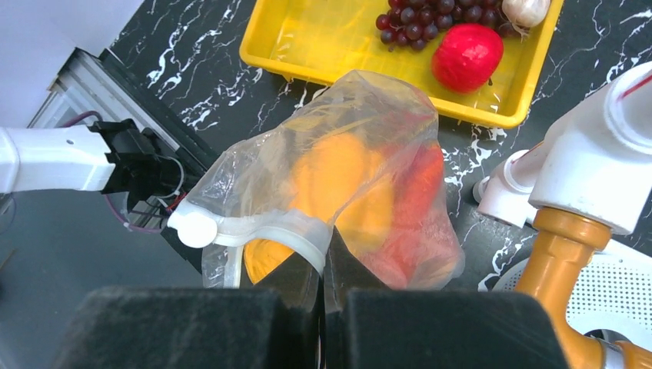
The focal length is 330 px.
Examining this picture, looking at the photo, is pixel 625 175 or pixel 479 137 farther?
pixel 479 137

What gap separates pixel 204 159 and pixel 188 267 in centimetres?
16.9

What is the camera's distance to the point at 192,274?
1.669 feet

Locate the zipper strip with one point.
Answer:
(265,227)

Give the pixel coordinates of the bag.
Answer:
(361,131)

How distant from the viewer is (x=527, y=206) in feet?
0.878

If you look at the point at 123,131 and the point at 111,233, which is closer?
the point at 123,131

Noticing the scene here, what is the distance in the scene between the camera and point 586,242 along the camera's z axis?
0.135 metres

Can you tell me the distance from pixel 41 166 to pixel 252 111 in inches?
10.61

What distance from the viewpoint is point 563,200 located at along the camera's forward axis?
5.35 inches

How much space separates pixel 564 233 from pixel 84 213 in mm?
676

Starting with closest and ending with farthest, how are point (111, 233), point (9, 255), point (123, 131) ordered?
1. point (123, 131)
2. point (111, 233)
3. point (9, 255)

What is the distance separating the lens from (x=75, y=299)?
55.7cm

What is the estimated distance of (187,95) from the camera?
54.5 centimetres

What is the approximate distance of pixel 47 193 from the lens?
596 millimetres

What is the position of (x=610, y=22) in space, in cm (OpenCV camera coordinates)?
(35.3, -20.5, 41.0)

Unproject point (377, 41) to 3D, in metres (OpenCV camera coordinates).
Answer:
(0.074, -0.210, 0.475)

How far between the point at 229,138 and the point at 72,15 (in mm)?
361

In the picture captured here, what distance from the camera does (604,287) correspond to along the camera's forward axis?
0.326 meters
